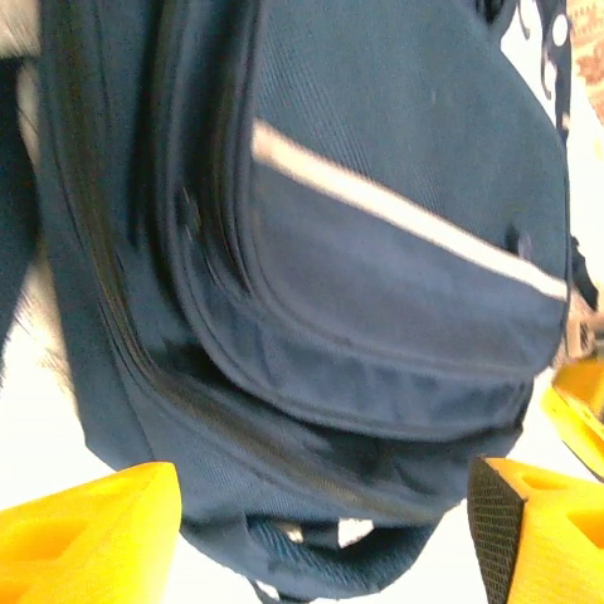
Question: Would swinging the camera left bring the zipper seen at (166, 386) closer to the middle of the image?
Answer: yes

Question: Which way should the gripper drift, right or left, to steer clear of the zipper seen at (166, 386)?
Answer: right

